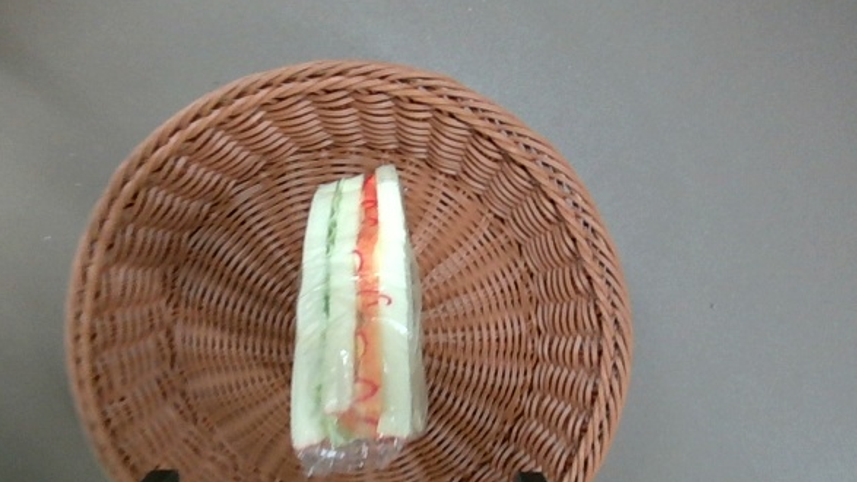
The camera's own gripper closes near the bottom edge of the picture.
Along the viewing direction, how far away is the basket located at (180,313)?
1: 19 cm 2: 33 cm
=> 2
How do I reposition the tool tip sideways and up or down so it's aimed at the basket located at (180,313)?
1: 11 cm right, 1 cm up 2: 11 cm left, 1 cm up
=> 2
